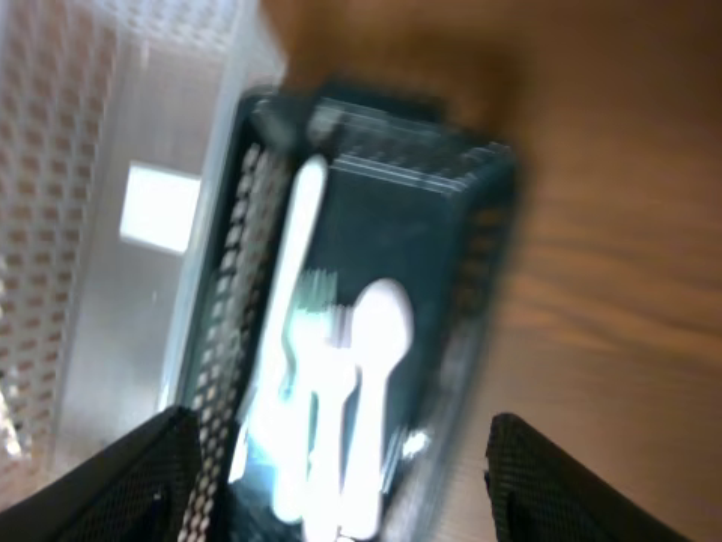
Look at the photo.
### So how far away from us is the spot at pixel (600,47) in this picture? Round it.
Around 11 in

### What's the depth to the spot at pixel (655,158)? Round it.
Around 11 in

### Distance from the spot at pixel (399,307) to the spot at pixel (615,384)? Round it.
Around 5 in

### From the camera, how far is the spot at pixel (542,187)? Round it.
Around 11 in

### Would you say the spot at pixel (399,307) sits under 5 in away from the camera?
No

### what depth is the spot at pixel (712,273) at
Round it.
Around 11 in

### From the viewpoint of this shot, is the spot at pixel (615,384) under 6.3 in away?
No

